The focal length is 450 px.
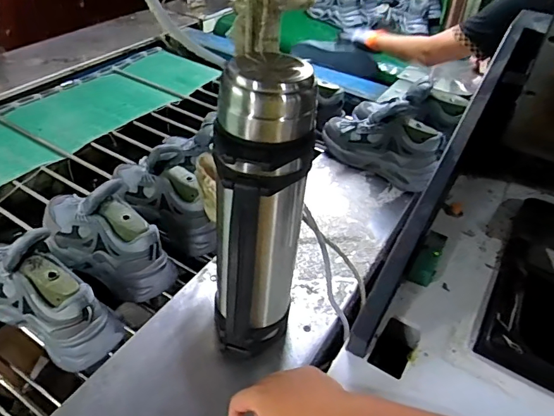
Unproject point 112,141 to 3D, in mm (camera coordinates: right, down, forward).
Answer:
(-428, -172, 1157)

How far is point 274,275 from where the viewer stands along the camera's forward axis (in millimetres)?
616

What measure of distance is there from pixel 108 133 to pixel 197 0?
3.159 feet

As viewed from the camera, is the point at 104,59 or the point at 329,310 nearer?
the point at 329,310

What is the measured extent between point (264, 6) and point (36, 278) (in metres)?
0.461

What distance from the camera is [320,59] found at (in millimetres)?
1514

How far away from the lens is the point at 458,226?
690mm

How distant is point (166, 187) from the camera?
809mm

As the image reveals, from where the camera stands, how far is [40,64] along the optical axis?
1317mm

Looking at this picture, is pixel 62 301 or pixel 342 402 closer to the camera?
pixel 342 402

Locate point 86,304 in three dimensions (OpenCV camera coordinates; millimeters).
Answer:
(-256, 129, 601)

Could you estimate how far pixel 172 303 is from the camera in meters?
0.704

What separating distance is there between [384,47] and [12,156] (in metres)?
1.090

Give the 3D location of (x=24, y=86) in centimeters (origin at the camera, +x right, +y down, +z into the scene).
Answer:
(-69.8, -33.6, 122.4)

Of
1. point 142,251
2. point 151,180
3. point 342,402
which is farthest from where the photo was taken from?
point 151,180

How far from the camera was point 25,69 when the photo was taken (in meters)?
1.293

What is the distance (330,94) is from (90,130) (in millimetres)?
628

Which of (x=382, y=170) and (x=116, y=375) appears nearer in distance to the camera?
(x=116, y=375)

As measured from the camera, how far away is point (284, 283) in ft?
2.106

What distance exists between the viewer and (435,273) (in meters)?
0.586

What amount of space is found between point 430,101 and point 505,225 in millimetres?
447

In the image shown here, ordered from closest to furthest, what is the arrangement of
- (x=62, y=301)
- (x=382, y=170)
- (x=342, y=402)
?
(x=342, y=402), (x=62, y=301), (x=382, y=170)

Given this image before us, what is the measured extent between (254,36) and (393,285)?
32.9cm
